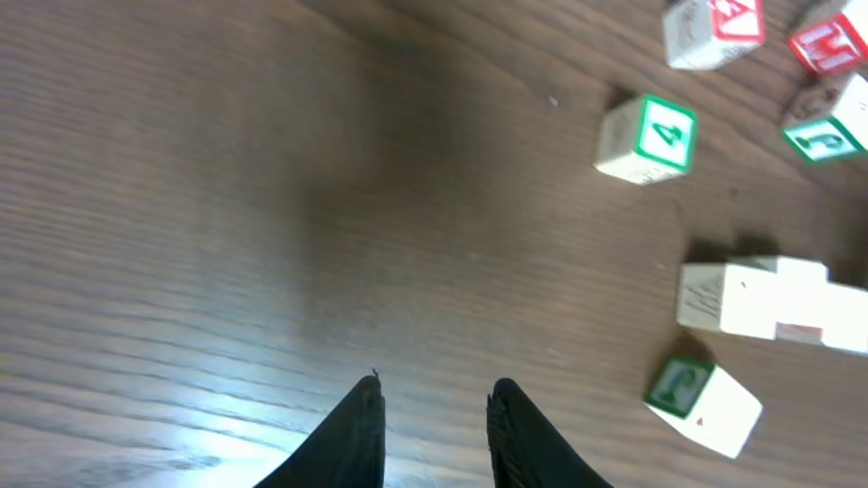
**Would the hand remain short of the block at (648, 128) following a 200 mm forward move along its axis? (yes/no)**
No

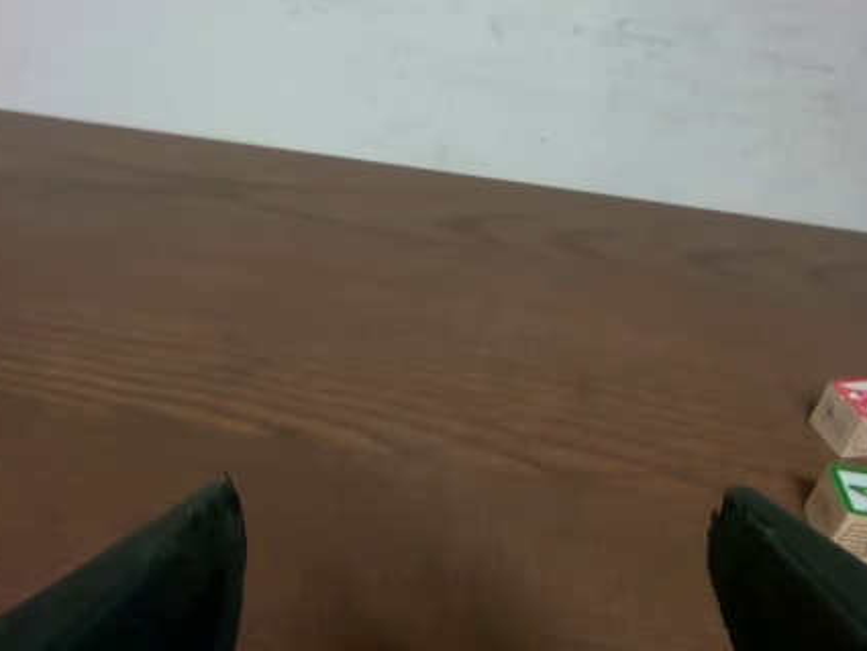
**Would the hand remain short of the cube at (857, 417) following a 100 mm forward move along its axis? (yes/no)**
Yes

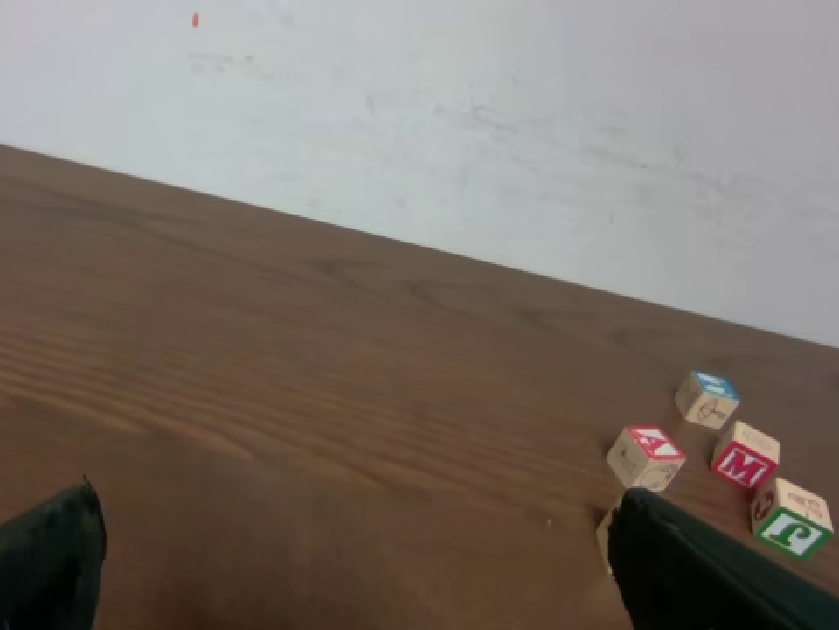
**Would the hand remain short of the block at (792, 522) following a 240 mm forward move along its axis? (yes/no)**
No

